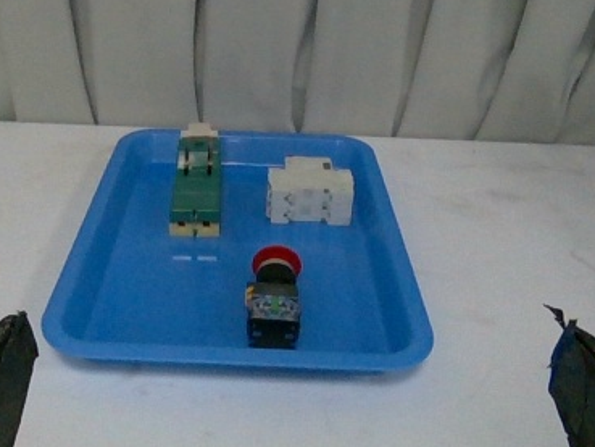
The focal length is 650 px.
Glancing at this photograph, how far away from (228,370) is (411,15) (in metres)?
0.421

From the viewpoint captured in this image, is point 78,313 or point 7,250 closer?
point 78,313

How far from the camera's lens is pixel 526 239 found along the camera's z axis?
0.604 m

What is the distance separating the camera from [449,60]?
27.31 inches

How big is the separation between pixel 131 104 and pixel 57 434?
1.394 feet

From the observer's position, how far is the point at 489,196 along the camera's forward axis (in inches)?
26.16

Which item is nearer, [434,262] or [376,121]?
[434,262]

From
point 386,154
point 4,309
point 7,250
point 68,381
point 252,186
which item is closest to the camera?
point 68,381

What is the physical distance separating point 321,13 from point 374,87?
0.108 metres

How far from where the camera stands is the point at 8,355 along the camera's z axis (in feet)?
0.285

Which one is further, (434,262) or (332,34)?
(332,34)

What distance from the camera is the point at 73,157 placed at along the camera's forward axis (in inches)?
26.19

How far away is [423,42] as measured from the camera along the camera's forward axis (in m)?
0.684

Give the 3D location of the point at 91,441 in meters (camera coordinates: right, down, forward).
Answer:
(-0.124, 0.131, 0.383)

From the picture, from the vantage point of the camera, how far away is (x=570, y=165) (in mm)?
730

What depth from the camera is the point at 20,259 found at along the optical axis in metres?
0.520

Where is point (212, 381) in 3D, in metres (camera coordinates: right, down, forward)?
(-0.058, 0.105, 0.431)

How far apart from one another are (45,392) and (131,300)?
0.100 meters

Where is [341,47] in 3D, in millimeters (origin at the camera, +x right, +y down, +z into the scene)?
(45, -184, 673)

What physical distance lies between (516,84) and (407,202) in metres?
0.192

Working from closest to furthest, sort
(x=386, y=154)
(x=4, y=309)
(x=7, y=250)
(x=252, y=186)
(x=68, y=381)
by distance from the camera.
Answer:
1. (x=68, y=381)
2. (x=4, y=309)
3. (x=7, y=250)
4. (x=252, y=186)
5. (x=386, y=154)

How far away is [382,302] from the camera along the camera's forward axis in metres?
0.501
